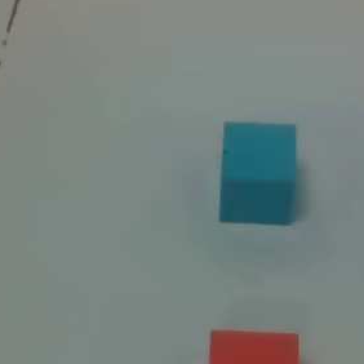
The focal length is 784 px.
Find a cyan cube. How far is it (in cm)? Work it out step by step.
Position in the image: (258, 171)
Edge pixels: (256, 224), (262, 123)
Span in the image = √((262 − 256)² + (224 − 123)²) = 101 px
Real span ≈ 5.5 cm
Distance = focal length × real span / span in the image = 784 × 5.5 / 101 = 42.7 cm
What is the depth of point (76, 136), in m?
0.480
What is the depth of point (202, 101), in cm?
49.8
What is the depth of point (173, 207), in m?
0.447
